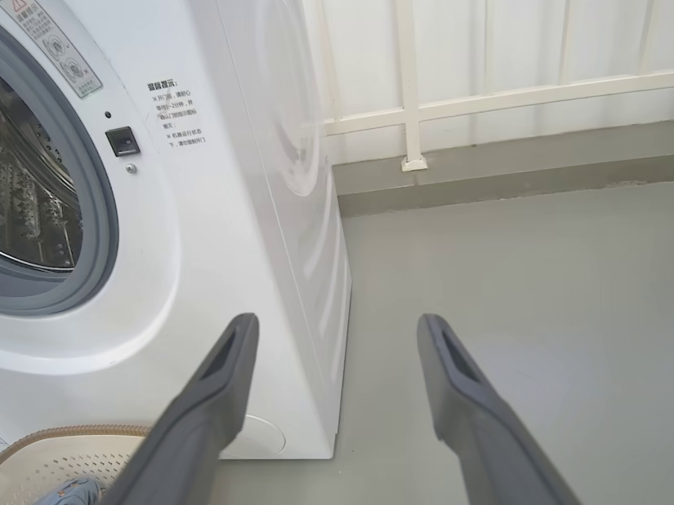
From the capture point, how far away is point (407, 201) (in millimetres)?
1068

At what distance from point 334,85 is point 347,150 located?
20.7cm

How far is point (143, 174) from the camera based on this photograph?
0.332m

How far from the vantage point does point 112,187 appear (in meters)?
0.344

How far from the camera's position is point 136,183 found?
0.339 m

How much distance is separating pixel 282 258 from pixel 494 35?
89.7 cm

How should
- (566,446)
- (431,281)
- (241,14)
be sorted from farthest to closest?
(431,281) → (566,446) → (241,14)

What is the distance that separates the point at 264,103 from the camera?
0.367 metres

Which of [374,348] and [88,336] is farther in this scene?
[374,348]

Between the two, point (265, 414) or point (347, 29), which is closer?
point (265, 414)

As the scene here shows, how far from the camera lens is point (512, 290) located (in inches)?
29.95

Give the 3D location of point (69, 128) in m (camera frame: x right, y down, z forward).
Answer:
(-0.215, -0.100, 0.315)

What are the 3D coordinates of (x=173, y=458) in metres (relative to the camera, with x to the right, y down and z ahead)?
(-0.025, 0.032, 0.060)

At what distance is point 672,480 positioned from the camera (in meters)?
0.451

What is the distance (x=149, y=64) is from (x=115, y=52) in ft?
0.079

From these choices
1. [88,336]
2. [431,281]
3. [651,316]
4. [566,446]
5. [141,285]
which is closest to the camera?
[141,285]

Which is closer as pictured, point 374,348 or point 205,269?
point 205,269

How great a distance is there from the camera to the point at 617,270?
75.4cm

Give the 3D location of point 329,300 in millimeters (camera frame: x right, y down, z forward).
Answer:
(-10, 70, 583)

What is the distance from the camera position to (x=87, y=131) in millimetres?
320

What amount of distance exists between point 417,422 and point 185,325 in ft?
1.167

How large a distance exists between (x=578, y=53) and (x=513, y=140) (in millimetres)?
259

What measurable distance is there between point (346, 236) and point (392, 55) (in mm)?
457
